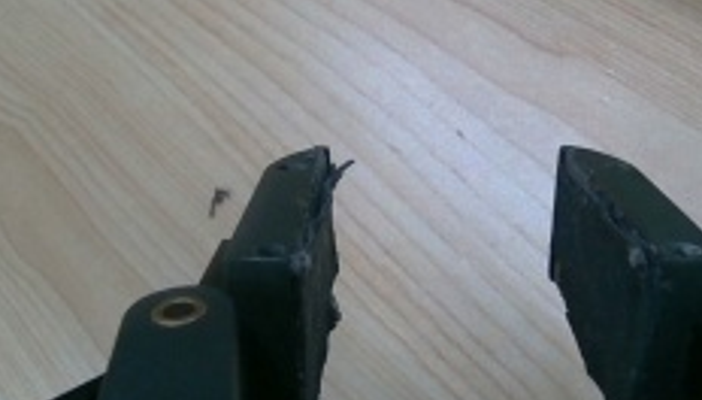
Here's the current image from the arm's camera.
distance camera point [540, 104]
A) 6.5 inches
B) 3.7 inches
A) 6.5 inches
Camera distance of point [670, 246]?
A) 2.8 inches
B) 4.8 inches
A) 2.8 inches
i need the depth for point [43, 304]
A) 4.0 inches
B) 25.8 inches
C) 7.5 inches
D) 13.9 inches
C) 7.5 inches
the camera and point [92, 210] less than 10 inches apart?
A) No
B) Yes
B) Yes
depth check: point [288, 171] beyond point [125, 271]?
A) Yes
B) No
B) No
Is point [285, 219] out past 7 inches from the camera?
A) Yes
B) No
B) No
